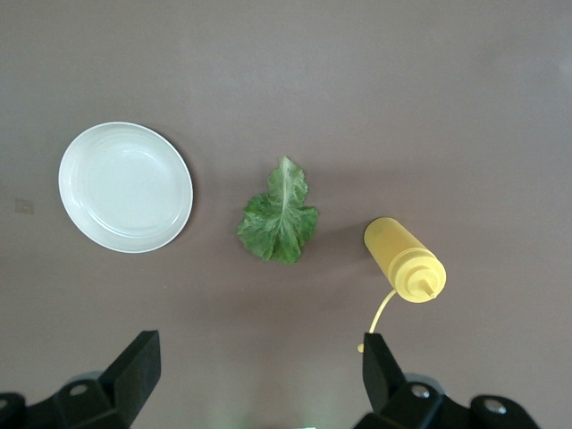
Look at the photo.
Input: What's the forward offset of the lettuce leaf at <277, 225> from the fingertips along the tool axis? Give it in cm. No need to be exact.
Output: 38 centimeters from the fingertips.
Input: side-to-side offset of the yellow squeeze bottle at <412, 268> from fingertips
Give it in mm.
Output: About 158 millimeters right.
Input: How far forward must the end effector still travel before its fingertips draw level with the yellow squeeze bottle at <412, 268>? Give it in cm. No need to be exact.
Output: Something like 23 centimeters.
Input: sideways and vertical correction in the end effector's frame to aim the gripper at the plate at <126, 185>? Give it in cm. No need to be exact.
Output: It's 23 centimeters left and 6 centimeters up in the gripper's frame.
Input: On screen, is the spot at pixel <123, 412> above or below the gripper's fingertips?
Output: In the camera image, the spot at pixel <123, 412> is below the gripper's fingertips.
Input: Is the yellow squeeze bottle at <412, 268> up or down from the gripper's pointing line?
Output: Move the gripper down.
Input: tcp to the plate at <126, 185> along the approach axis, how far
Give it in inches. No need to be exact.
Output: That'd be 15 inches.
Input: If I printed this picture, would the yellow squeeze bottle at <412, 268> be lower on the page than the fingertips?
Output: No.
